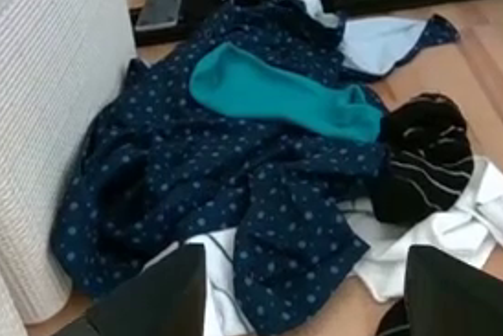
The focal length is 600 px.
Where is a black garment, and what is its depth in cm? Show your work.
Position in the image: (426, 171)
Edges: (389, 154), (472, 170)
Size in the image = √((472 - 389)² + (170 - 154)²) = 85 px
Actual size ≈ 6.4 cm
Distance from the camera = focal length · actual size / size in the image = 600 · 6.4 / 85 = 45.2 cm
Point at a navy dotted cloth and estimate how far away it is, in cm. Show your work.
Position in the image: (190, 171)
Edges: (94, 124), (363, 190)
Size in the image = √((363 - 94)² + (190 - 124)²) = 277 px
Actual size ≈ 22.8 cm
Distance from the camera = focal length · actual size / size in the image = 600 · 22.8 / 277 = 49.4 cm
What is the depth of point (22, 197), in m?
0.359
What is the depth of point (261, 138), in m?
0.539
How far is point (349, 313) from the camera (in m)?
0.379
